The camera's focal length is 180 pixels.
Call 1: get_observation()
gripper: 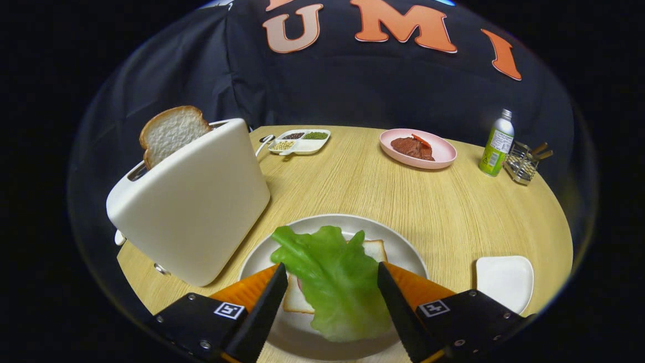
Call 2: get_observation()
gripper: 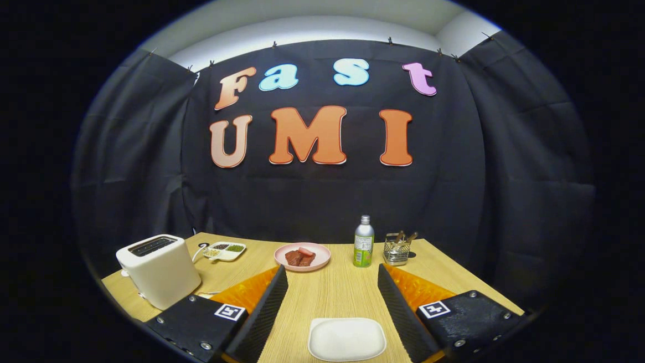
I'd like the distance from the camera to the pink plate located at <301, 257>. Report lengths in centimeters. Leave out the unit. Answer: 55
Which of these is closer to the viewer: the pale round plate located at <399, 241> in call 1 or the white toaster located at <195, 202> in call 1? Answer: white toaster
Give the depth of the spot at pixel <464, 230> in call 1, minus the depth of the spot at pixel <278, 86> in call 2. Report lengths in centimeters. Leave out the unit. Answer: -63
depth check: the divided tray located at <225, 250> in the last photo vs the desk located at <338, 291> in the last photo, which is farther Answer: divided tray
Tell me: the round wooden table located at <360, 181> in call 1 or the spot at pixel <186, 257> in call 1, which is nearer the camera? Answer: spot at pixel <186, 257> in call 1
